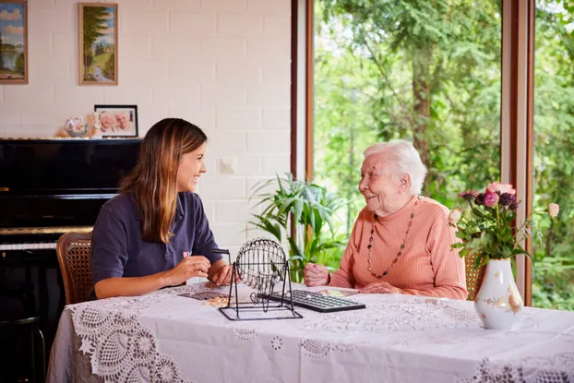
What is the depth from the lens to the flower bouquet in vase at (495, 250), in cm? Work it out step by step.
Edges: (489, 184), (505, 329)
True size across the view ≈ 36.1 cm
Size in pixels = √((505 - 489)² + (329 - 184)²) = 146 px
Focal length ≈ 760 px
Depth = focal length · true size / size in pixels = 760 · 36.1 / 146 = 187.9 cm
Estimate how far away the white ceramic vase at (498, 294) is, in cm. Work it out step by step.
Edges: (498, 259), (498, 329)
True size across the view ≈ 17.2 cm
Size in pixels = 329 - 259 = 70 px
Depth = focal length · true size / size in pixels = 760 · 17.2 / 70 = 186.7 cm
